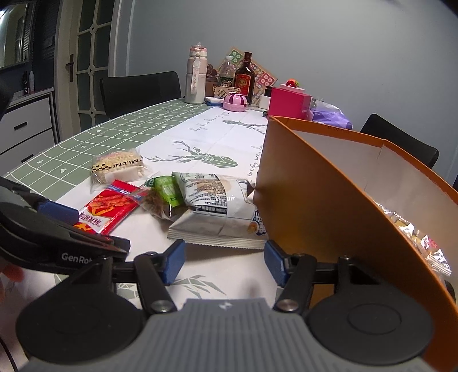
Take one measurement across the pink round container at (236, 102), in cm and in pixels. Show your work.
Physical size ≈ 8.8 cm
Opposite edges: (223, 100), (247, 104)
Apparent size = √((247 − 223)² + (104 − 100)²) = 24 px
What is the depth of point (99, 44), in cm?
108.7
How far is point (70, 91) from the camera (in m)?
1.347
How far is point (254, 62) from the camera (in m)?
0.871
